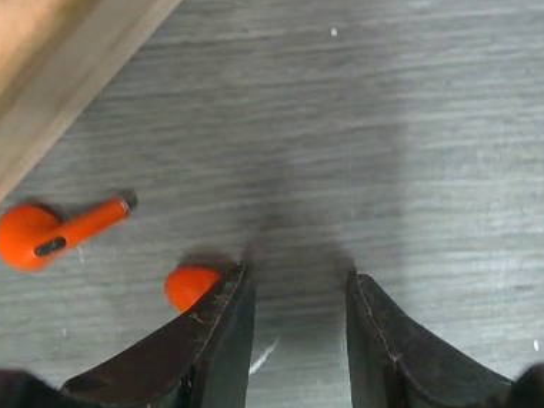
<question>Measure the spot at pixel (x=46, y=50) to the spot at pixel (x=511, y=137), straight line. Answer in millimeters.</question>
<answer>About 111 mm.</answer>
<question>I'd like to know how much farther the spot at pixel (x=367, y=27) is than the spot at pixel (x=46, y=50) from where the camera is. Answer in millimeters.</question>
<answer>About 44 mm.</answer>
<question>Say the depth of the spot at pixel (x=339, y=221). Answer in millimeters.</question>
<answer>About 148 mm.</answer>
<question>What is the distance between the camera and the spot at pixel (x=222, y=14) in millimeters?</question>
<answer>About 139 mm.</answer>
